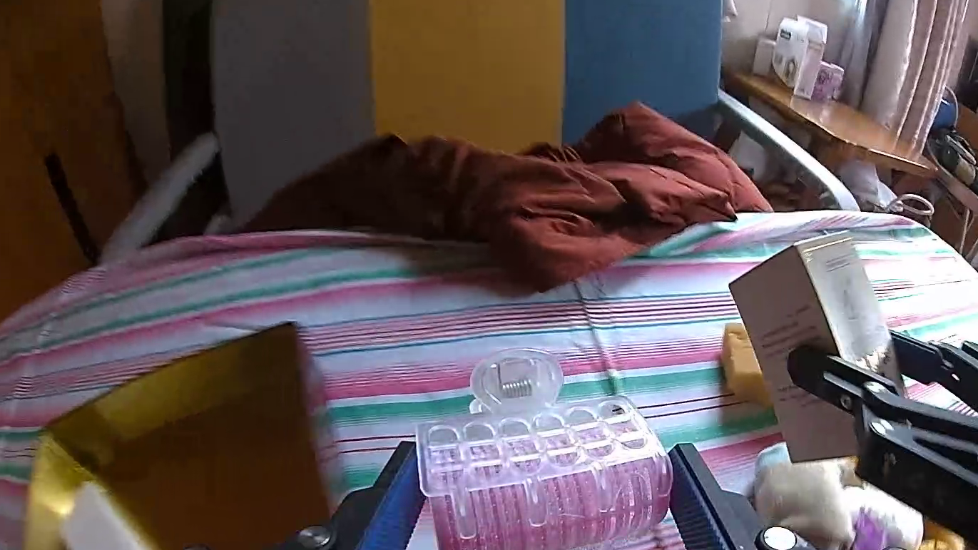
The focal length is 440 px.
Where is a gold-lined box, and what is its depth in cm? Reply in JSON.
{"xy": [184, 405], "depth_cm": 23.6}
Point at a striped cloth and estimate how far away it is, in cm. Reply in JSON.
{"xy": [548, 319], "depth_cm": 32.9}
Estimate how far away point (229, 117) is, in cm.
66.6
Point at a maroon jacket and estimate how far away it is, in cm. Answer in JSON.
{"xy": [548, 198], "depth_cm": 34.9}
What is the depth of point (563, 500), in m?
0.104
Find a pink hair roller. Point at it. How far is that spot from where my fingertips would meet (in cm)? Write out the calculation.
Where the fingertips would meet: at (543, 447), depth ≈ 13.1 cm
Pink hair roller: at (548, 487), depth ≈ 10.4 cm
Ahead = object depth − fingertip depth = 10.4 − 13.1 = -2.7 cm
Right of the fingertips ≈ 0.1 cm
Down from the fingertips ≈ 0.4 cm
Distance = √(ahead² + right² + down²) = √((-2.7)² + 0.1² + 0.4²) = 2.7 cm
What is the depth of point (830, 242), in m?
0.166
